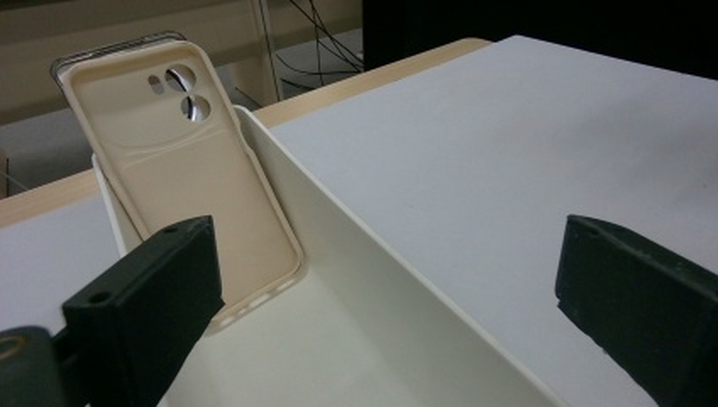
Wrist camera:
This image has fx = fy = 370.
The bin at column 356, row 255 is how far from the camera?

0.179 m

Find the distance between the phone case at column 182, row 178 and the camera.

0.229 m

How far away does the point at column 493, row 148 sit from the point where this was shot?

0.375 m

